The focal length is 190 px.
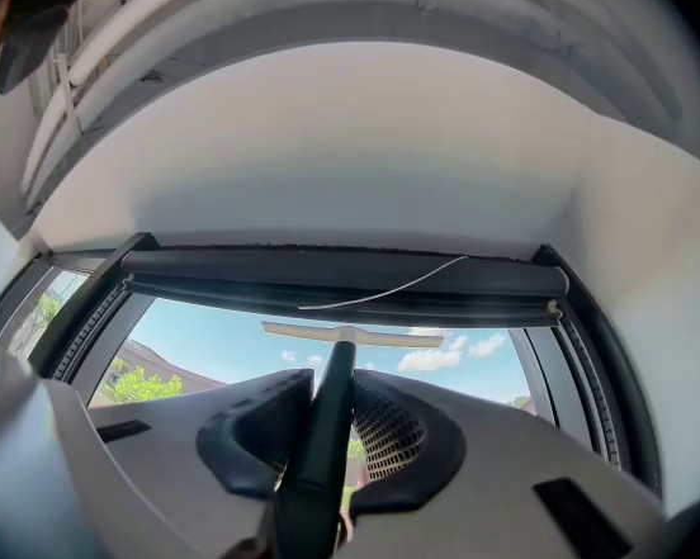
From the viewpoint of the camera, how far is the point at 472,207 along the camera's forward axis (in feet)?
0.90

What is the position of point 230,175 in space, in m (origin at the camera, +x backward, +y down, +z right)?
(-0.253, -0.169, -0.191)

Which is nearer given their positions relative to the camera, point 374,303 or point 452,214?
point 374,303

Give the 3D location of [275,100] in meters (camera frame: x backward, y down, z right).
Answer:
(-0.183, -0.234, -0.092)

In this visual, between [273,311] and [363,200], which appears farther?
[363,200]

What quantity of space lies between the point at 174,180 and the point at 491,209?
564 millimetres

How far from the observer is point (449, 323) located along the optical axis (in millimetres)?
225

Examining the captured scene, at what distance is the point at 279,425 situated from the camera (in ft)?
0.23

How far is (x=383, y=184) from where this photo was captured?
0.26 meters

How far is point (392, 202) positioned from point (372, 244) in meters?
0.08

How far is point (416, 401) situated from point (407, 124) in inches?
11.24

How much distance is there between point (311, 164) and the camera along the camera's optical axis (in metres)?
0.24

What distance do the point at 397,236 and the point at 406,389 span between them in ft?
0.91

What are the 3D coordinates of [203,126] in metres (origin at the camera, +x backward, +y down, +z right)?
(-0.193, -0.234, -0.217)

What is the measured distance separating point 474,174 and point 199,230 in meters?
0.51

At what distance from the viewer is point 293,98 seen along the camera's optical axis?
0.18m

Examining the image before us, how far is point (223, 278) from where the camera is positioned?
240 millimetres

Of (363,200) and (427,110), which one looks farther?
(363,200)

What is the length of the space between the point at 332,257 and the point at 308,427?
7.76 inches

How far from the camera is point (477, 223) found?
0.29 metres

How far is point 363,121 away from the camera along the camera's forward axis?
20.4cm
